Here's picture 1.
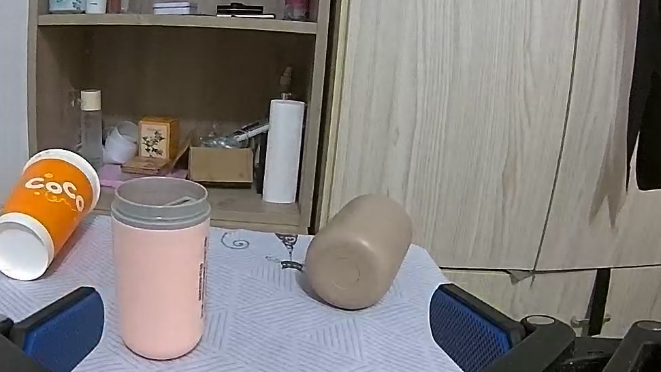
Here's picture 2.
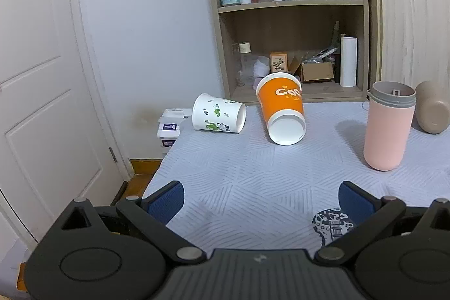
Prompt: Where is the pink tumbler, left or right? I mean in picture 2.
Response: Right

